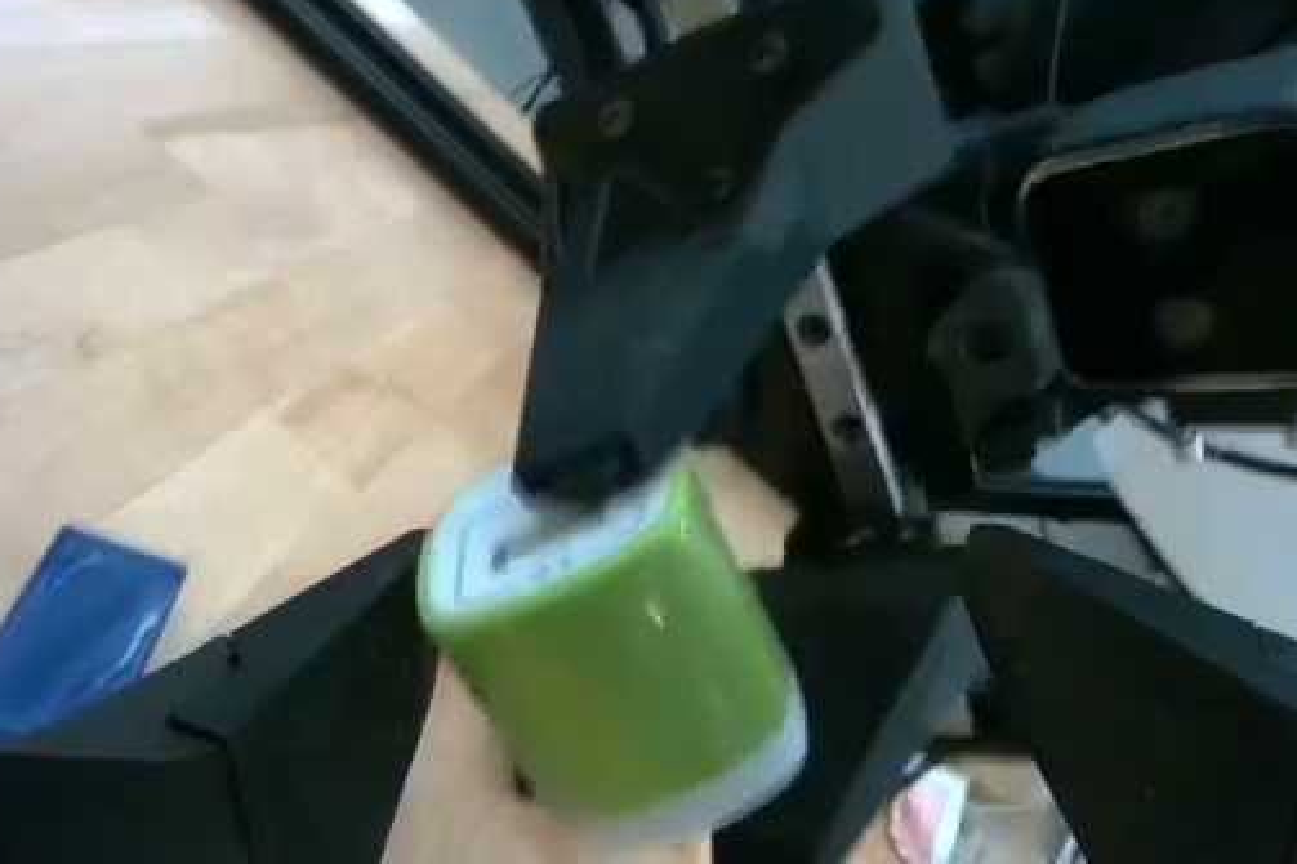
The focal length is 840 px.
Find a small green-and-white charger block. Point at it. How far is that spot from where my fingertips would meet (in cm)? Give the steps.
Where the fingertips would meet: at (703, 555), depth ≈ 11.0 cm
Small green-and-white charger block: at (594, 615), depth ≈ 7.7 cm
Forward = object depth - fingertip depth = 7.7 - 11.0 = -3.3 cm
Right of the fingertips ≈ -1.3 cm
Down from the fingertips ≈ 0.0 cm
Straight-line distance = √(forward² + right² + down²) = √((-3.3)² + (-1.3)² + 0.0²) = 3.5 cm
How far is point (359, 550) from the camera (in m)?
0.303
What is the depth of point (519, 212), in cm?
50.9
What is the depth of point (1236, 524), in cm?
34.0
